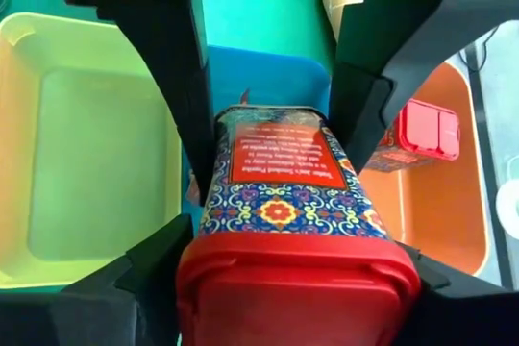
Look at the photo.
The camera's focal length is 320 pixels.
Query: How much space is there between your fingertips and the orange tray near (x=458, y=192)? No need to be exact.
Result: About 11 inches
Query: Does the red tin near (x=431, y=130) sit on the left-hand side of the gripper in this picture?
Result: Nope
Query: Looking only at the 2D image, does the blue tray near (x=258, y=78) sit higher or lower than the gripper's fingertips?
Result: Higher
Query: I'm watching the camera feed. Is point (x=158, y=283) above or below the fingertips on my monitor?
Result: Below
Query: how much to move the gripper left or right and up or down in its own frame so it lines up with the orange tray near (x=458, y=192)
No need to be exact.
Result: Right by 8 inches; down by 3 inches
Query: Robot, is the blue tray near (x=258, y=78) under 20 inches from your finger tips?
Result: Yep
